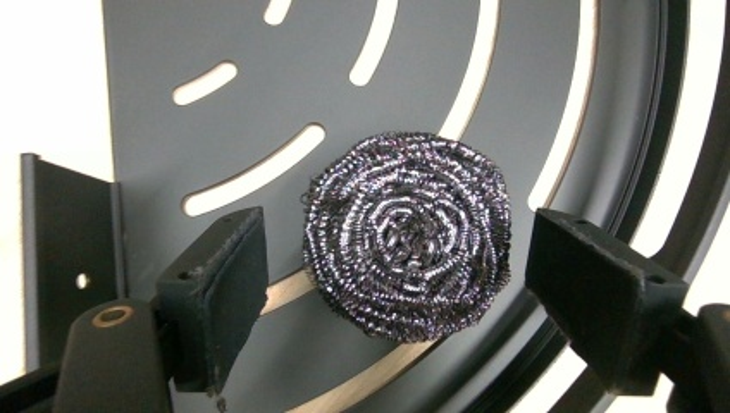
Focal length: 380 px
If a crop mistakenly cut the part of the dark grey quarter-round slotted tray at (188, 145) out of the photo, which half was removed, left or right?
Left.
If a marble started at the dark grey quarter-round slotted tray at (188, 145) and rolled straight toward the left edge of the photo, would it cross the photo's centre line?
No.
